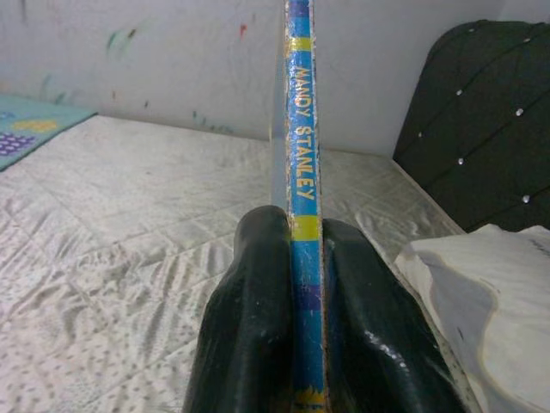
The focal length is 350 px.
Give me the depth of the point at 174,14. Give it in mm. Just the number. 1191
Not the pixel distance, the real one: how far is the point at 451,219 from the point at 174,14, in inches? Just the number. 44.4
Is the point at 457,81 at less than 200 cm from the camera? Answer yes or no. Yes.
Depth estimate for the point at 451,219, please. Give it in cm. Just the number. 104.2
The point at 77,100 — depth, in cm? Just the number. 129.3
